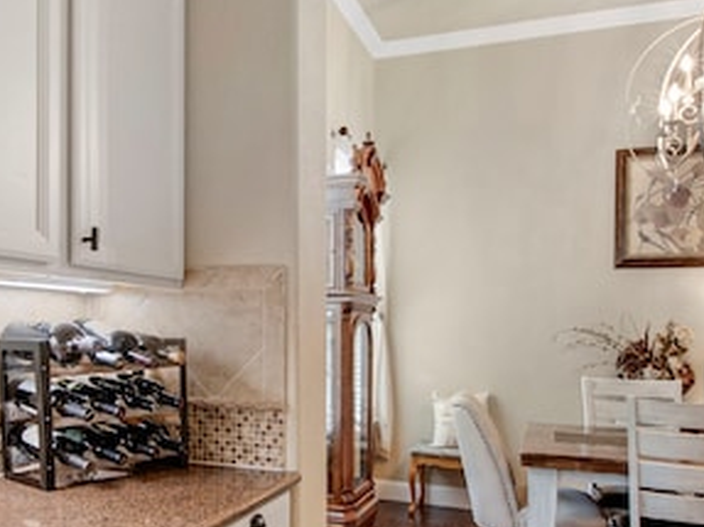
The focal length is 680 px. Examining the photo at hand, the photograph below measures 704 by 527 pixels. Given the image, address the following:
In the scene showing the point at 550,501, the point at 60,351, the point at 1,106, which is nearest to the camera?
the point at 1,106

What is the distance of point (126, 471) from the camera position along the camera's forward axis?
5.24 ft

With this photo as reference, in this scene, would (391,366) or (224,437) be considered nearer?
(224,437)

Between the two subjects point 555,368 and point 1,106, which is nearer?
point 1,106

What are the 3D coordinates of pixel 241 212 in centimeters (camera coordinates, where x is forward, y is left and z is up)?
(189, 32, 14)

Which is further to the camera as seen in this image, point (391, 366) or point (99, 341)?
point (391, 366)

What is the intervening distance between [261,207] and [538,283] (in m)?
3.35

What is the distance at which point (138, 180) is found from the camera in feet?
5.53

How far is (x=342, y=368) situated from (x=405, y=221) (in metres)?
1.89

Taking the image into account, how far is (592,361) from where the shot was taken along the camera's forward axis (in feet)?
15.6

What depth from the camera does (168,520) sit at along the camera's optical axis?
1256mm

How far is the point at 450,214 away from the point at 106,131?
3679mm

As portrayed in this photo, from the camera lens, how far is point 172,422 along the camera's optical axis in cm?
182

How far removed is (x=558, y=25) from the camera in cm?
497

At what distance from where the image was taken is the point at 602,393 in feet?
14.4

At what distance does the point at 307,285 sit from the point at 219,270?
25cm

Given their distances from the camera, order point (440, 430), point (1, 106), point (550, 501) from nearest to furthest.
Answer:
1. point (1, 106)
2. point (550, 501)
3. point (440, 430)

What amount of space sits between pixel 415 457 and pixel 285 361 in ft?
9.71

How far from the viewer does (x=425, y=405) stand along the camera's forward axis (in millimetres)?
4934

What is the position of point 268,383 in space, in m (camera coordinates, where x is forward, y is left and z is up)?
(1.82, 0.23, -0.33)

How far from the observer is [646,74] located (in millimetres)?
4944

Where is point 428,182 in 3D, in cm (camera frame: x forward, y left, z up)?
(510, -49, 55)

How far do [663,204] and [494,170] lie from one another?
3.38 ft
